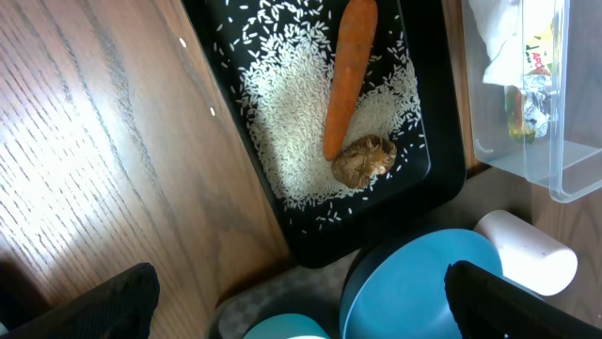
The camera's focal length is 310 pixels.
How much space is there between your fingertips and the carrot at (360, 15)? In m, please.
My estimate: 0.210 meters.
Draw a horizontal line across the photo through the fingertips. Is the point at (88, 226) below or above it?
The point at (88, 226) appears above the fingertips in the photo.
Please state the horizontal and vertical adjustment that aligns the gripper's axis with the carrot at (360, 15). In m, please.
It's 0.044 meters to the right and 0.076 meters up.
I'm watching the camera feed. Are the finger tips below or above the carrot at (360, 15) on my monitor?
The finger tips appear below the carrot at (360, 15) in the shot.
